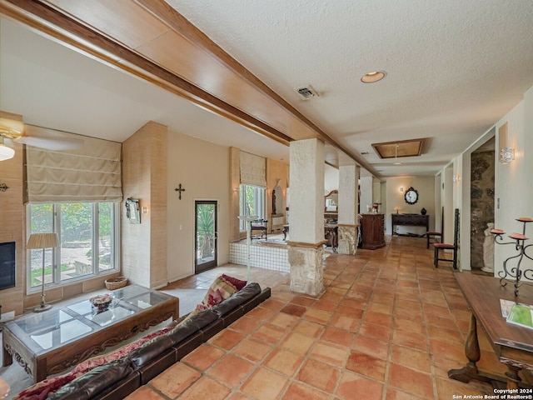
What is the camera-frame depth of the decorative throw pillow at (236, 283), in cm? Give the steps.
Edges: (221, 276), (247, 283)
Physical size across the view ≈ 36.2 cm
Size in pixels = √((247 − 221)² + (283 − 276)²) = 27 px
Focal length ≈ 240 px
Distance = focal length × physical size ÷ size in pixels = 240 × 36.2 ÷ 27 = 321.8 cm
